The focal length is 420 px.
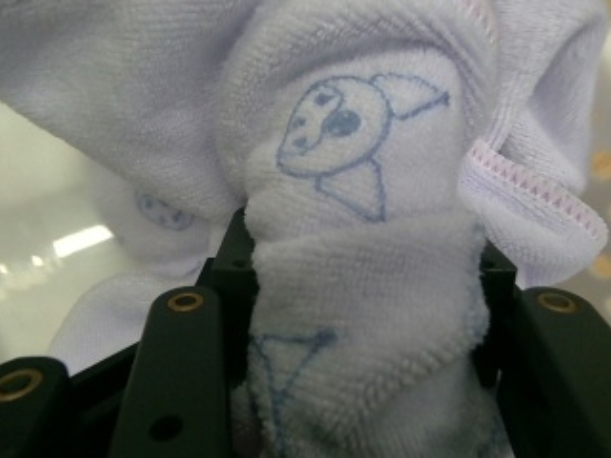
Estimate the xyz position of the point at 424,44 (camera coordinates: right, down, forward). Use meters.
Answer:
(0.021, -0.033, 0.073)

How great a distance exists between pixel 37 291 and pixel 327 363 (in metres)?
0.143

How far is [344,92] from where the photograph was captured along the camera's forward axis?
72 mm

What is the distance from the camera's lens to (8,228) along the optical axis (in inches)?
6.20

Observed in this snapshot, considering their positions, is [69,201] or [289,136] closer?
[289,136]

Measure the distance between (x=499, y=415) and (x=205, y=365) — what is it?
0.052m

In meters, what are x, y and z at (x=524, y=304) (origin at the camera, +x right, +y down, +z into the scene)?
(0.037, 0.013, 0.070)

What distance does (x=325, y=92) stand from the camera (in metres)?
0.073

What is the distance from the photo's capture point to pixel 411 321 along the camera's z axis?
0.062 m

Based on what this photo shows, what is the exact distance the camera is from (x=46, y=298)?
6.21 inches

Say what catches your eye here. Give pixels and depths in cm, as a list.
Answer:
- white towel [367,287]: 6.4 cm

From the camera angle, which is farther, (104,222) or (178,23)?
(104,222)

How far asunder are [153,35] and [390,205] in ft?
0.176

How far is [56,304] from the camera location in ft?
0.518

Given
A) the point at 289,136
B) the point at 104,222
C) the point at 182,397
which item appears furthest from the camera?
the point at 104,222

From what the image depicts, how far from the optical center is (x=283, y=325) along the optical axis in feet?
0.217

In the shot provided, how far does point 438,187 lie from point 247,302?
0.039 metres

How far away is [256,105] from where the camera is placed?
7.9 centimetres
